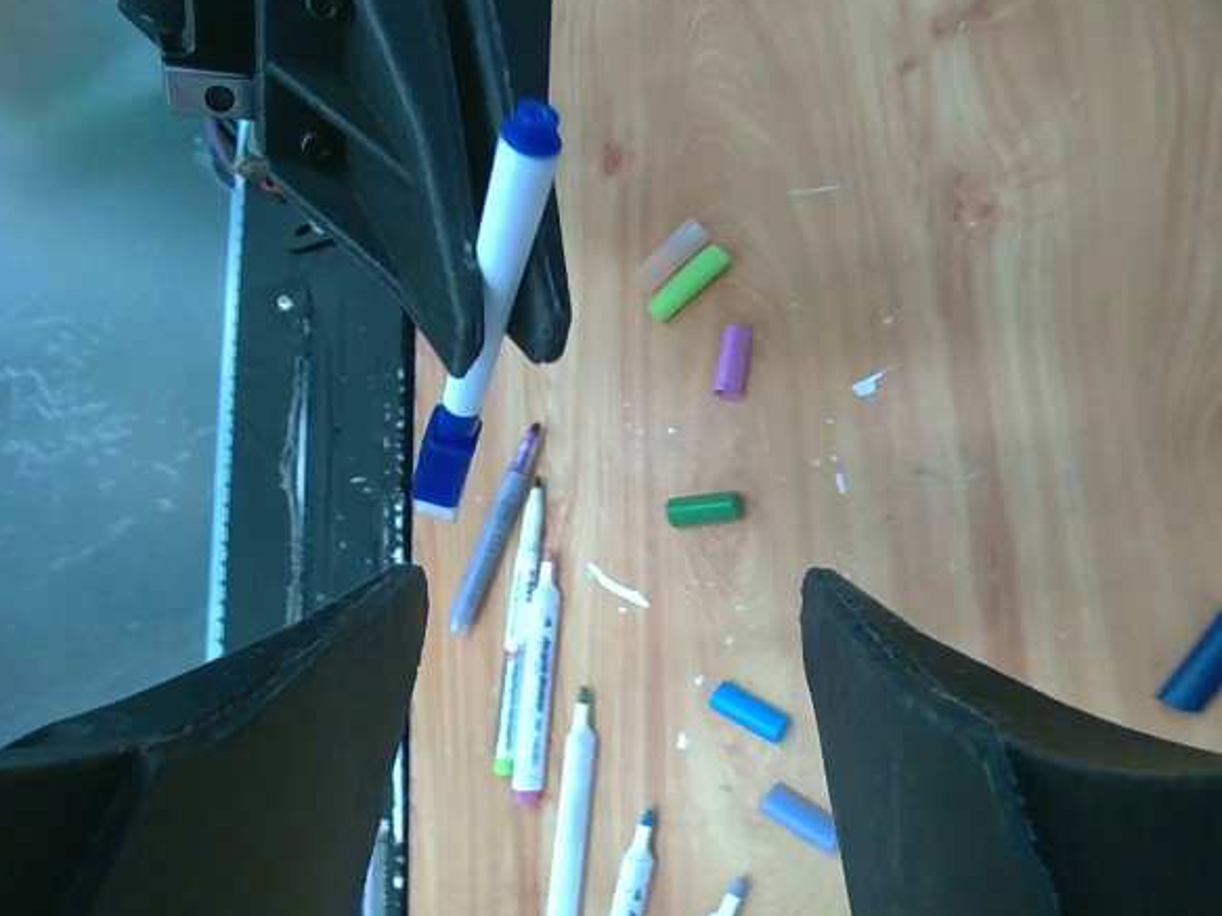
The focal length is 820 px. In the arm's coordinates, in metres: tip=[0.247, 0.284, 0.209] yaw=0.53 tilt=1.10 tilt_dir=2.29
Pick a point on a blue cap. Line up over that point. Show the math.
Blue cap: pixel (732, 701)
Going straight down, the gripper lands at: (798, 624)
Error right in the picture ≈ -0.027 m
Error up in the picture ≈ -0.030 m
Picture right, in the arm's axes = (cos(yaw), sin(yaw)) = (cos(0.53), sin(0.53)) = (0.863, 0.506)
Picture up, in the arm's axes = (-sin(yaw), cos(yaw)) = (-0.506, 0.863)
Move = error right × picture right + error up × picture up = -0.027 × (0.863, 0.506) + (-0.030) × (-0.506, 0.863) = (-0.008, -0.040) m
New position = tip + move = (0.247, 0.284) + (-0.008, -0.040) = (0.239, 0.244) m
Length of the move = √((-0.008)² + (-0.040)²) = 0.041 m
Already lined up (within 0.02 m)? 0.041 ≥ 0.02, so no
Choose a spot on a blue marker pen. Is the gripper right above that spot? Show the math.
Blue marker pen: pixel (529, 149)
Going straight down, the gripper lands at: (798, 624)
Error right in the picture ≈ 0.000 m
Error up in the picture ≈ 0.067 m
Picture right, in the arm's axes = (cos(yaw), sin(yaw)) = (cos(0.53), sin(0.53)) = (0.863, 0.506)
Picture up, in the arm's axes = (-sin(yaw), cos(yaw)) = (-0.506, 0.863)
Move = error right × picture right + error up × picture up = 0.000 × (0.863, 0.506) + 0.067 × (-0.506, 0.863) = (-0.034, 0.058) m
New position = tip + move = (0.247, 0.284) + (-0.034, 0.058) = (0.213, 0.342) m
Length of the move = √((-0.034)² + 0.058²) = 0.067 m
Lined up (within 0.02 m)? 0.067 ≥ 0.02, so no
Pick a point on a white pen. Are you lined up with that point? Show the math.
White pen: pixel (579, 747)
Going straight down, the gripper lands at: (798, 624)
Error right in the picture ≈ -0.095 m
Error up in the picture ≈ -0.051 m
Picture right, in the arm's axes = (cos(yaw), sin(yaw)) = (cos(0.53), sin(0.53)) = (0.863, 0.506)
Picture up, in the arm's axes = (-sin(yaw), cos(yaw)) = (-0.506, 0.863)
Move = error right × picture right + error up × picture up = -0.095 × (0.863, 0.506) + (-0.051) × (-0.506, 0.863) = (-0.056, -0.092) m
New position = tip + move = (0.247, 0.284) + (-0.056, -0.092) = (0.191, 0.192) m
Length of the move = √((-0.056)² + (-0.092)²) = 0.108 m
Lined up (within 0.02 m)? 0.108 ≥ 0.02, so no
